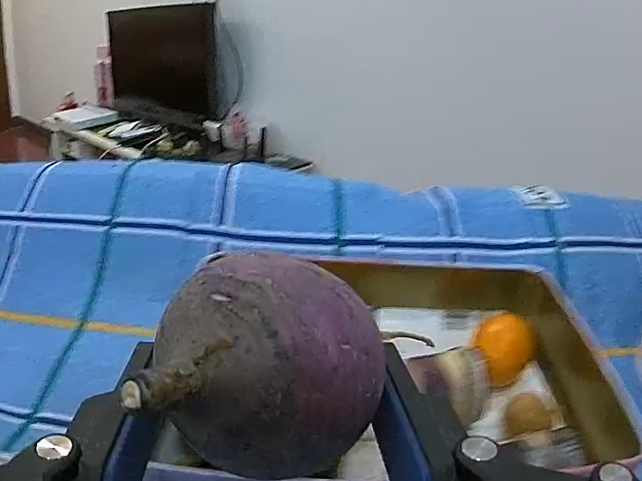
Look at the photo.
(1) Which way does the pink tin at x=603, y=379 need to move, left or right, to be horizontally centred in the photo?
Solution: left
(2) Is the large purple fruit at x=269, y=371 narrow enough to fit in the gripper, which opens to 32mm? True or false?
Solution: false
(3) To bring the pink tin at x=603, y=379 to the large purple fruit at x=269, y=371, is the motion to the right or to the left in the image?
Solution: left
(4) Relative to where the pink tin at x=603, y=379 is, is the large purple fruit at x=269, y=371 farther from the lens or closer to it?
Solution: closer
